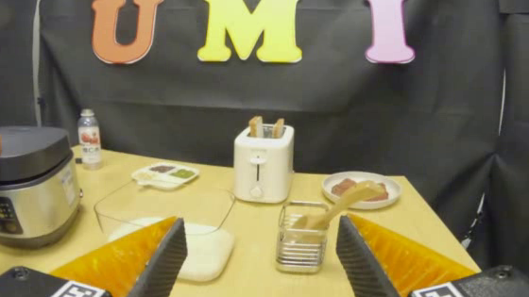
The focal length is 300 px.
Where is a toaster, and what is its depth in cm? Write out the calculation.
Position in the image: (264, 164)
Opposite edges: (233, 159), (291, 161)
Apparent size = sqrt((291 - 233)^2 + (161 - 159)^2) = 58 px
Real size ≈ 12.9 cm
Depth = focal length * real size / apparent size = 300 * 12.9 / 58 = 66.7 cm
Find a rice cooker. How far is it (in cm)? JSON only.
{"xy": [16, 197], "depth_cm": 31.9}
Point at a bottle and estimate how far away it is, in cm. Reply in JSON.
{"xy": [88, 139], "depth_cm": 75.0}
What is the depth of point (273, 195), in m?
0.65
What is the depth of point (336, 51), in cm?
91.6
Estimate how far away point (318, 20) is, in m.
0.93
